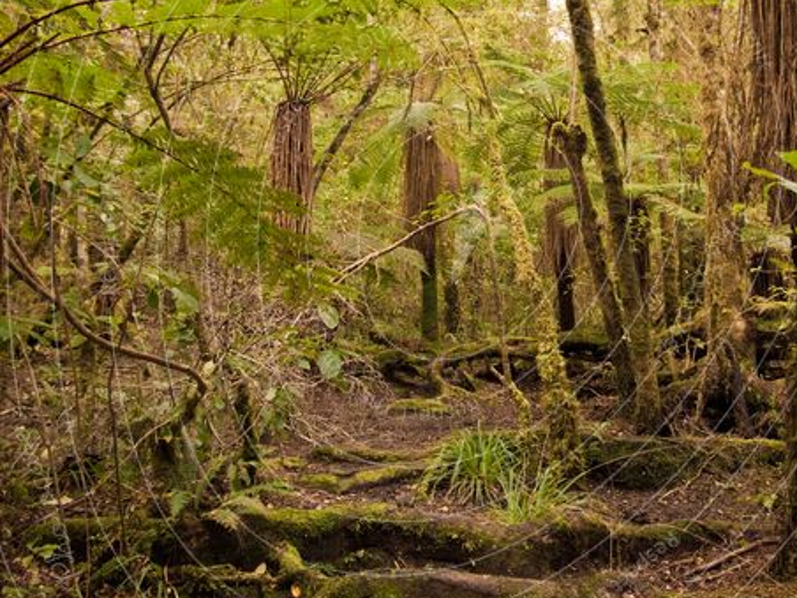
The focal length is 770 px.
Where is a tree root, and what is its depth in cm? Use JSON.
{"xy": [450, 540], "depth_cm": 300.3}
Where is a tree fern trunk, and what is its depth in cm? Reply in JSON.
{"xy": [596, 120], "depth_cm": 381.6}
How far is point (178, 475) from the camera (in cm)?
293.7
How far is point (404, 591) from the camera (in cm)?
269.5
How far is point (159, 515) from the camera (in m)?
2.821
